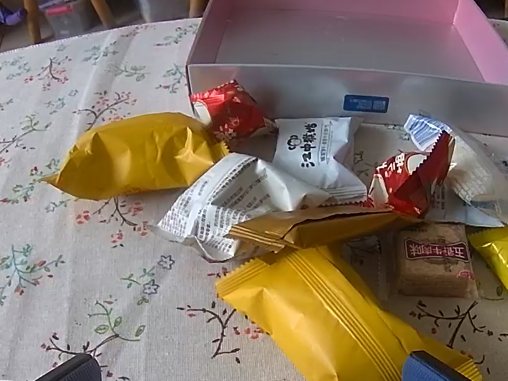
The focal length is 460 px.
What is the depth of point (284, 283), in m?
0.21
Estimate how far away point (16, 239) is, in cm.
28.4
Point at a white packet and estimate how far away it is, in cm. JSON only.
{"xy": [244, 187], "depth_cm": 23.8}
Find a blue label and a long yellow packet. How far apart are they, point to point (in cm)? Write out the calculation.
Blue label: pixel (357, 103), depth ≈ 31.0 cm
Long yellow packet: pixel (151, 151), depth ≈ 26.6 cm
Gap in the image plane ≈ 14.1 cm
Depth gap = 31.0 - 26.6 = 4.4 cm
Total distance = √(gap in the image plane² + depth gap²) = √(14.1² + 4.4²) = 14.8 cm
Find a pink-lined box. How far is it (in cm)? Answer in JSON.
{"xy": [368, 47], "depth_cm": 39.4}
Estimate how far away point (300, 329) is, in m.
0.20
